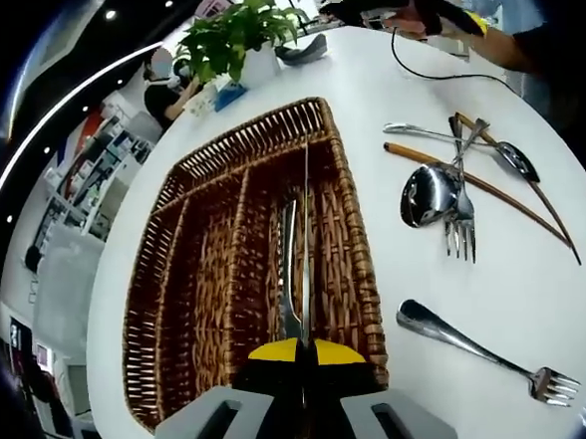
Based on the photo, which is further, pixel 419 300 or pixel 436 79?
pixel 436 79

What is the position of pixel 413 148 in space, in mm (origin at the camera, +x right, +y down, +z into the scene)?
(122, -76, 184)

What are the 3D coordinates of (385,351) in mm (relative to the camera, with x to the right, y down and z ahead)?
(39, 56, 71)

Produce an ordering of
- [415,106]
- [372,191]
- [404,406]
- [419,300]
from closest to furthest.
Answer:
[404,406] → [419,300] → [372,191] → [415,106]

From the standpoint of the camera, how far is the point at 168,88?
0.954m

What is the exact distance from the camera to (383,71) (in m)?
0.313

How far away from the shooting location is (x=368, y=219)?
0.164 metres

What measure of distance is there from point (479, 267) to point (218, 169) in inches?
13.02

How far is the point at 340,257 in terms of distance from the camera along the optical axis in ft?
0.496

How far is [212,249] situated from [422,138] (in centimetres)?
25.5

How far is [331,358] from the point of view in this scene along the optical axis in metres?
0.074

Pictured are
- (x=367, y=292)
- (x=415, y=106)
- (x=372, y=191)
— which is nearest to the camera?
(x=367, y=292)

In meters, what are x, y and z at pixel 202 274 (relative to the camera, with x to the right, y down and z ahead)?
(-0.094, 0.055, 0.199)

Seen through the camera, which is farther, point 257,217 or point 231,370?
point 257,217

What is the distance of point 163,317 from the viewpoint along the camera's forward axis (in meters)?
0.144

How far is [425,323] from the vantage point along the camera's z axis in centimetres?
10.3

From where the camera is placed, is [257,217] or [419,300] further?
[257,217]

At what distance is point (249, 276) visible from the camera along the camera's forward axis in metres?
0.147

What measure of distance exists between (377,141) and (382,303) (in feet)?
0.554

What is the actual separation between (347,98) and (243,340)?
0.343 metres

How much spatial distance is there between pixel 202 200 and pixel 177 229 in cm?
4.4

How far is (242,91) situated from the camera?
559 mm

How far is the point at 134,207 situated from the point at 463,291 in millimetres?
703
